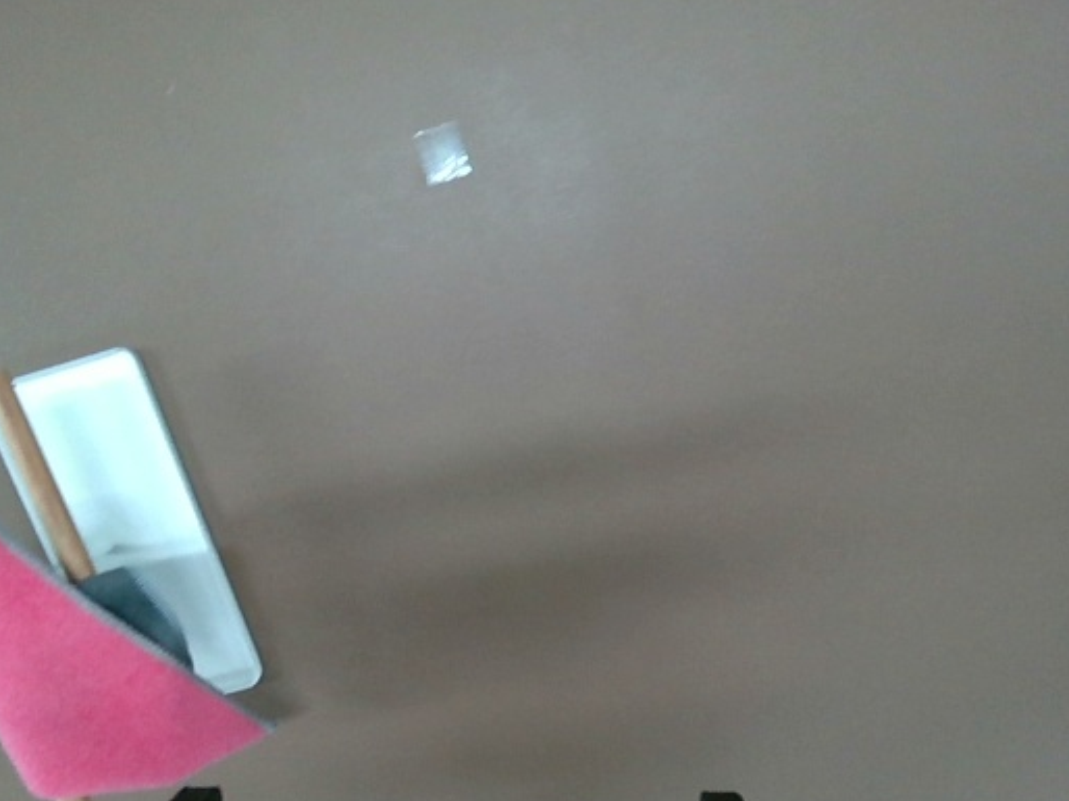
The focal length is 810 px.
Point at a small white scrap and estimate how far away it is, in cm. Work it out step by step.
Position in the image: (441, 150)
Endpoints: (435, 128), (451, 180)
Span in the image = √((451 - 435)² + (180 - 128)²) = 54 px
Actual span ≈ 3.0 cm
Distance = focal length × actual span / span in the image = 810 × 3.0 / 54 = 45.0 cm
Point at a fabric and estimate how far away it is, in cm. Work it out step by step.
Position in the image: (96, 712)
Endpoints: (9, 753), (110, 615)
Span in the image = √((110 - 9)² + (753 - 615)²) = 171 px
Actual span ≈ 9.3 cm
Distance = focal length × actual span / span in the image = 810 × 9.3 / 171 = 44.1 cm
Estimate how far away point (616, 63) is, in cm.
46.1
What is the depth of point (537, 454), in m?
0.523
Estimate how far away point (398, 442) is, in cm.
52.1
